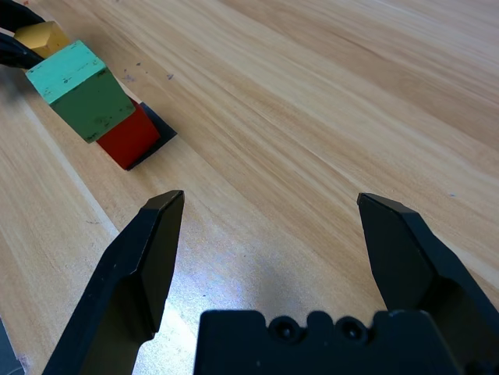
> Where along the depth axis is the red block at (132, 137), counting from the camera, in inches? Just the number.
9.2
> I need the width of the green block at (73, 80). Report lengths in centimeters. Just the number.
3.9
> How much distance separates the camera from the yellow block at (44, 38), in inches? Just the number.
11.2
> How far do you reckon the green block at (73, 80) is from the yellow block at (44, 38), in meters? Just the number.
0.154
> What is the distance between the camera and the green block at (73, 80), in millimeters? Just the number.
182
